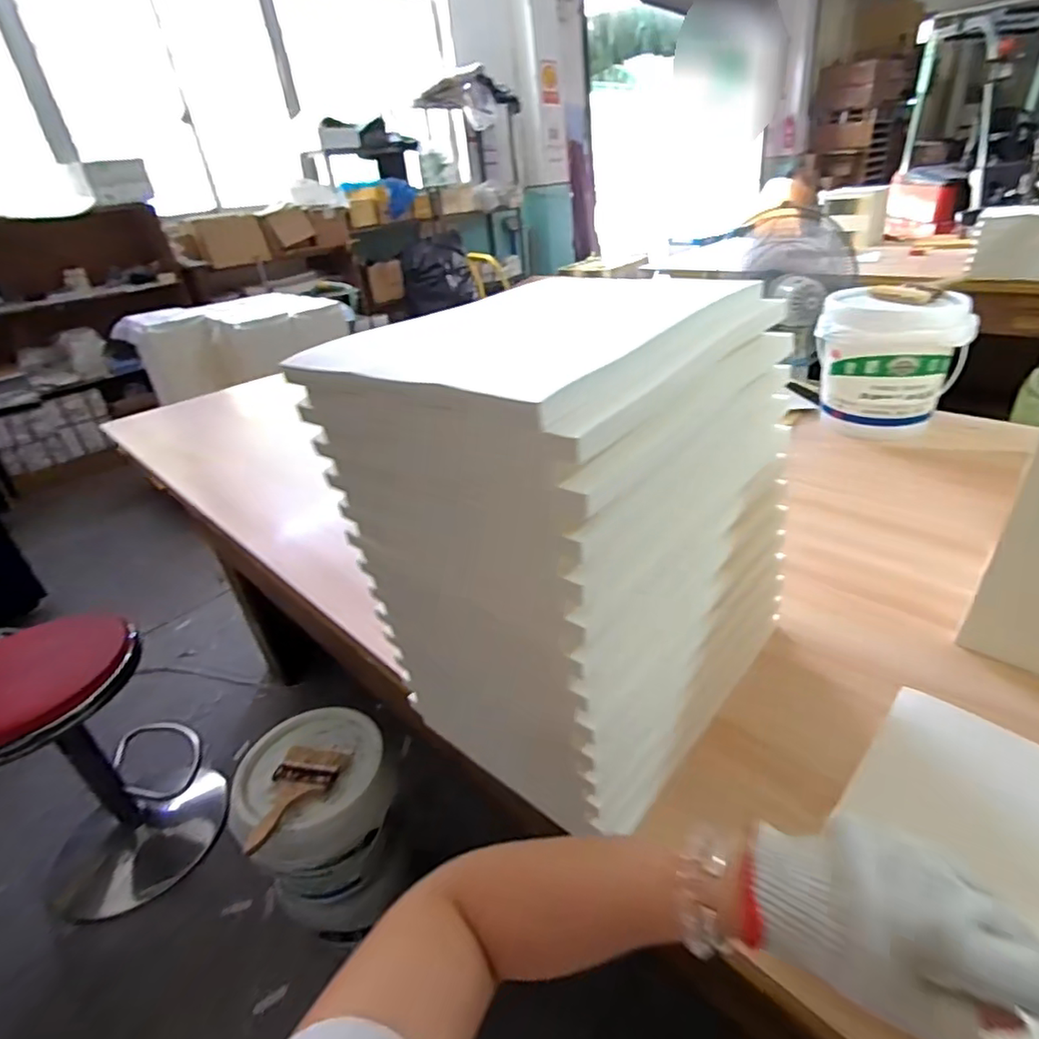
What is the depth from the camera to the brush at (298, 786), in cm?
97.7
